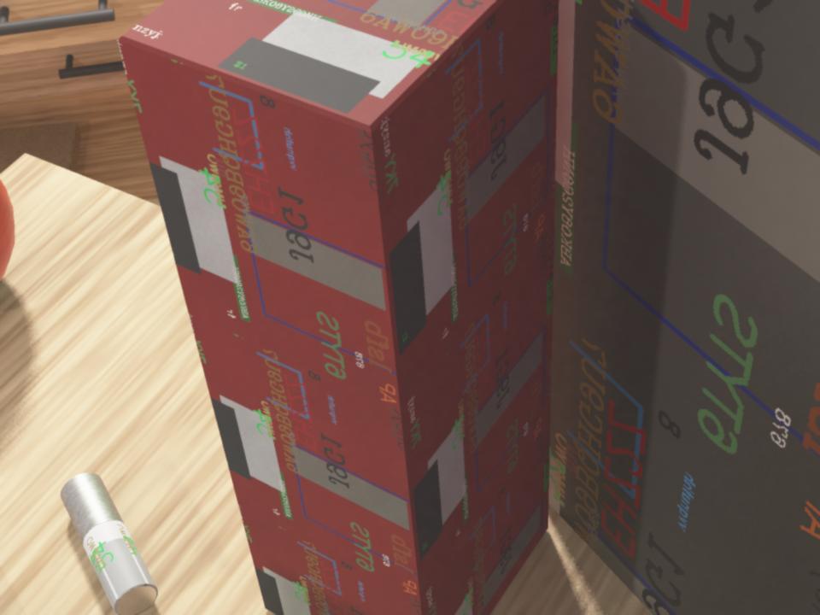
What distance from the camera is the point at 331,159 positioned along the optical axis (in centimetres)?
25.2

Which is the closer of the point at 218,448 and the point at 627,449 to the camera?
the point at 627,449

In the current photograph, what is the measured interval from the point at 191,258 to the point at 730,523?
15.0 centimetres

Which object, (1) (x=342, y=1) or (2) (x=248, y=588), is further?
(2) (x=248, y=588)

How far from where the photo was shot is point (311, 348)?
300mm

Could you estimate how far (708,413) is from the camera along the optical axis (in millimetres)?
326

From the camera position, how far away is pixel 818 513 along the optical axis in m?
0.304

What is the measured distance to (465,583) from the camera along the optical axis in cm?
37.9

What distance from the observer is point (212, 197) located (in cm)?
28.3

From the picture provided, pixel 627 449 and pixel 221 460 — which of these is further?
pixel 221 460

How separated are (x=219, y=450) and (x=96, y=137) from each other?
48.37 inches

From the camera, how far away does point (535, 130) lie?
0.304m

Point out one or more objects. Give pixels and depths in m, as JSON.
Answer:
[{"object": "battery", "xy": [108, 545], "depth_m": 0.419}]

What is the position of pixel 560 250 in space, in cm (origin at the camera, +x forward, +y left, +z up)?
(35.2, -3.9, 1.5)

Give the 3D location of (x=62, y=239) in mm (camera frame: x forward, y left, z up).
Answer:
(540, 139, 27)

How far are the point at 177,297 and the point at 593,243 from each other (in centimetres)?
22.3

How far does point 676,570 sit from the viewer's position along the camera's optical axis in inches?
14.92

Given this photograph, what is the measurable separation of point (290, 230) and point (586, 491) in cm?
16.9
